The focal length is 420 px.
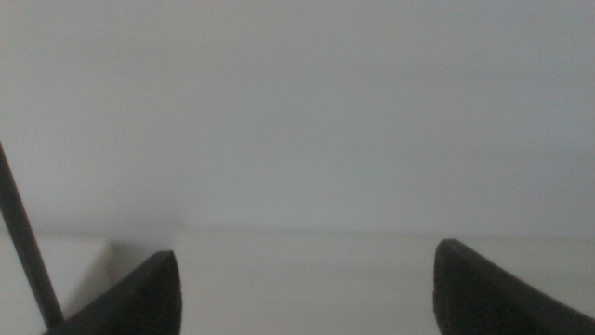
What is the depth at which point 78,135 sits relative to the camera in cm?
59.6

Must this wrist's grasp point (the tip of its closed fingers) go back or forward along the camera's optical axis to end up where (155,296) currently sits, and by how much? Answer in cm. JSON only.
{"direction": "back", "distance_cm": 2.0}

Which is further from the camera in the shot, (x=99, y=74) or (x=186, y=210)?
(x=186, y=210)

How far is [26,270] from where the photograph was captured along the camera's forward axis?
402 mm

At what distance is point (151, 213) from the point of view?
0.657 metres

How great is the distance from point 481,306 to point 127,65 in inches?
21.76

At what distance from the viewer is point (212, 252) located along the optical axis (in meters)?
0.627

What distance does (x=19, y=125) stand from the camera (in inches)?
23.20

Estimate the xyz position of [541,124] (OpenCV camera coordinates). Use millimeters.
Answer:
(330, -63, 584)

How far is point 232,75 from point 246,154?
11.6 centimetres

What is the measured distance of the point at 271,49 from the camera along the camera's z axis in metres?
0.536

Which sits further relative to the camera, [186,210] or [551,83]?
[186,210]

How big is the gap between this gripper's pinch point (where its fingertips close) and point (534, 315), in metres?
0.057

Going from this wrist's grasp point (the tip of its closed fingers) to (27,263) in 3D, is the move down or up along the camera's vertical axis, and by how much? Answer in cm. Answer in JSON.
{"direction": "down", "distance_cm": 6.1}

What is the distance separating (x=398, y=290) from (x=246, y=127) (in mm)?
304

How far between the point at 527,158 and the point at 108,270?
64.1 centimetres

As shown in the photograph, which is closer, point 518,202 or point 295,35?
point 295,35

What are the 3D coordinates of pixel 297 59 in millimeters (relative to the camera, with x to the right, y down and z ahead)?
(-7, -142, 541)

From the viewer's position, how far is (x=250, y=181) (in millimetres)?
628

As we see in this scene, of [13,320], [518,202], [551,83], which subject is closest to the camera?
[13,320]

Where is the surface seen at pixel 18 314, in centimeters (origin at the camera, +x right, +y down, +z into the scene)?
(-34.7, 17.8, 51.3)

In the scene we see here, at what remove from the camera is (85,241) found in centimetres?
62.6

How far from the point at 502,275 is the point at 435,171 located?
1.820 feet

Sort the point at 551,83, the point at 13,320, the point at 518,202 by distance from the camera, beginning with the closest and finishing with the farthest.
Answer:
1. the point at 13,320
2. the point at 551,83
3. the point at 518,202

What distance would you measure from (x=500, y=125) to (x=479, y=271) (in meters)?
0.552

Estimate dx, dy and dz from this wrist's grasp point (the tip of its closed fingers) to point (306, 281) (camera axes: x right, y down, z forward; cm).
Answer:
(0.2, 12.5, 45.7)

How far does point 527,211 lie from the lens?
0.660m
